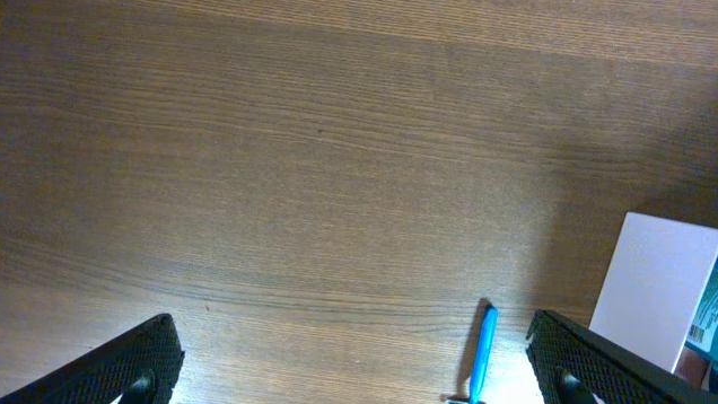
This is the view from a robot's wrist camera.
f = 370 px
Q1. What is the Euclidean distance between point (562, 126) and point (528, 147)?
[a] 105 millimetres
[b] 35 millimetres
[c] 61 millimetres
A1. b

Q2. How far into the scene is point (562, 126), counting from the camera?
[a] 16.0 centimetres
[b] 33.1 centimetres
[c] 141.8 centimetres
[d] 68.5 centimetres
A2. b

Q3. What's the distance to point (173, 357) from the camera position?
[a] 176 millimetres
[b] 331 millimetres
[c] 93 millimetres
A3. c

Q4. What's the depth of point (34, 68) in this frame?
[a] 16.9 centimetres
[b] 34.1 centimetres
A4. b

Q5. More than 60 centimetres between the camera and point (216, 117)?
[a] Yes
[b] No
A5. b

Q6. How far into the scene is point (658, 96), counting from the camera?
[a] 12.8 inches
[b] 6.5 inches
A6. a

